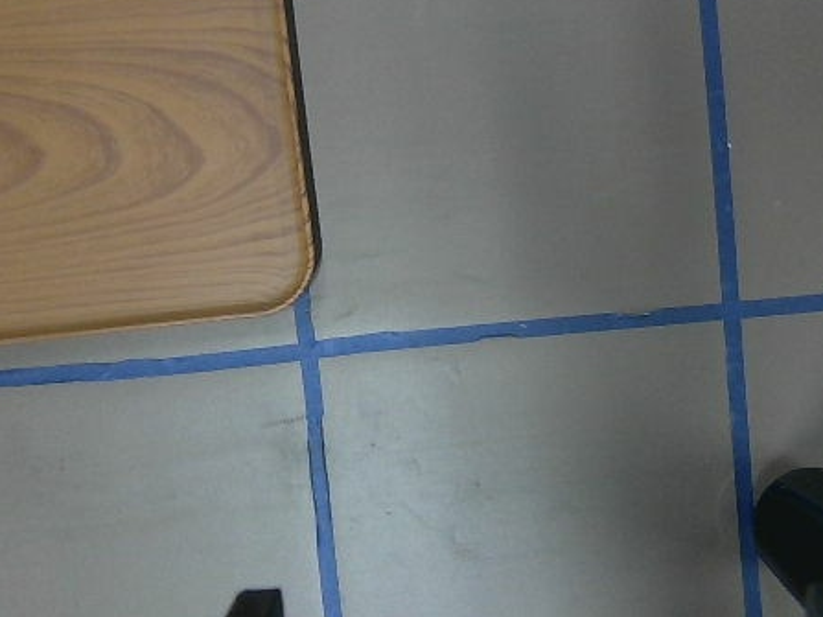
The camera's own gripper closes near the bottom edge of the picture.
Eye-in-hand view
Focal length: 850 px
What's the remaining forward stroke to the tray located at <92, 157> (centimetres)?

approximately 33.1 cm

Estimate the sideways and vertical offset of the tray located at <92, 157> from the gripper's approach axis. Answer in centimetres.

left: 22.6 cm and up: 10.3 cm

